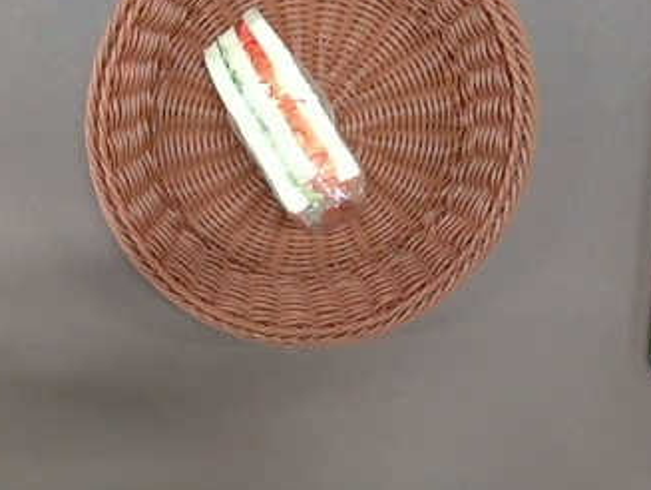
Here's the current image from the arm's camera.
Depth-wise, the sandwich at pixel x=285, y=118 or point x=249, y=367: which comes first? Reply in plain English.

Between the sandwich at pixel x=285, y=118 and point x=249, y=367, the lens is nearest to the sandwich at pixel x=285, y=118.

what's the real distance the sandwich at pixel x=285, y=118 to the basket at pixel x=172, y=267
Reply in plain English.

Measured in 3D, the distance from the sandwich at pixel x=285, y=118 to the basket at pixel x=172, y=267 is 13.8 centimeters.

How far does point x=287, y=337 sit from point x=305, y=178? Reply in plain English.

A string stretched from point x=305, y=178 to point x=287, y=337 would measure 14.0 centimeters.

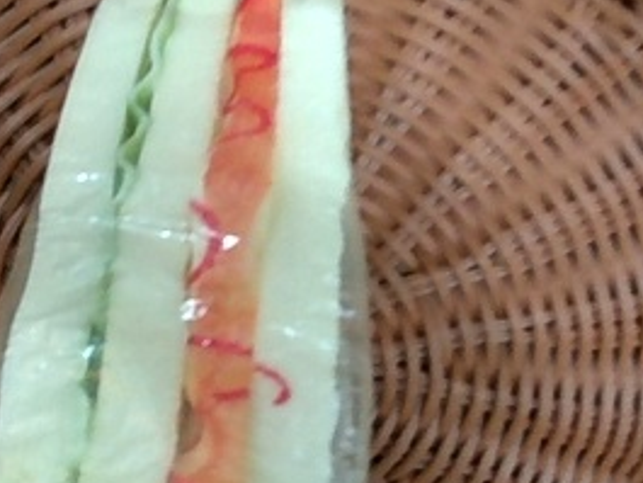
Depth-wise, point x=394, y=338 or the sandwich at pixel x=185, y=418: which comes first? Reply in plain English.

Between point x=394, y=338 and the sandwich at pixel x=185, y=418, the lens is nearest to the sandwich at pixel x=185, y=418.

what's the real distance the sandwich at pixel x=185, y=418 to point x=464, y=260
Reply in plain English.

Measured in 3D, the distance from the sandwich at pixel x=185, y=418 to point x=464, y=260 is 10.1 centimeters.

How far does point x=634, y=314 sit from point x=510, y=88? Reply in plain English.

A string stretched from point x=510, y=88 to point x=634, y=314 would measure 5.7 centimeters.

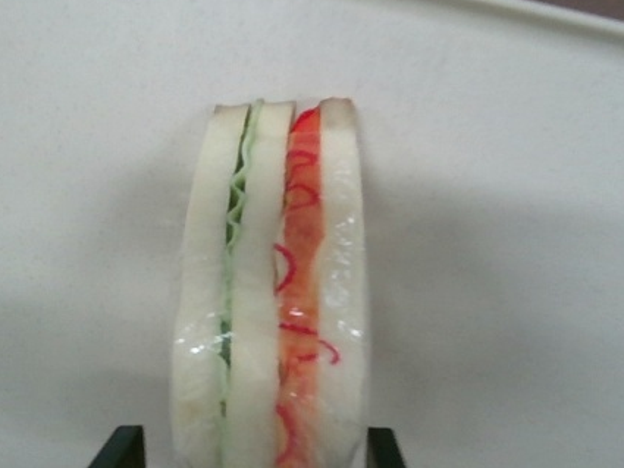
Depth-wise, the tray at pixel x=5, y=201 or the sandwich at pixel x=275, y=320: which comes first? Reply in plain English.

Between the tray at pixel x=5, y=201 and the sandwich at pixel x=275, y=320, the lens is nearest to the sandwich.

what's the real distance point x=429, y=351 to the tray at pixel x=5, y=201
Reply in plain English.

Measured in 3D, the distance from point x=429, y=351 to the tray at pixel x=5, y=201 is 16.2 centimeters.

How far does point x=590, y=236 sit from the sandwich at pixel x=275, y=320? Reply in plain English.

A string stretched from the sandwich at pixel x=275, y=320 to point x=590, y=236 would measure 12.6 centimeters.

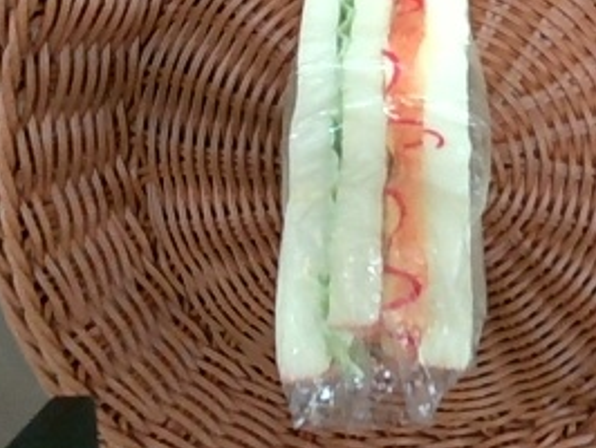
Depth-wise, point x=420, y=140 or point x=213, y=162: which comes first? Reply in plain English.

Between point x=420, y=140 and point x=213, y=162, the lens is nearest to point x=420, y=140.

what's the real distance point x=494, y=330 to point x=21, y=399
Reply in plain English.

Measured in 3D, the distance from point x=494, y=330 to point x=21, y=399 is 19.2 centimeters.

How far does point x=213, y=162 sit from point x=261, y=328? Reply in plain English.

A string stretched from point x=261, y=328 to point x=213, y=162 would measure 6.6 centimeters.

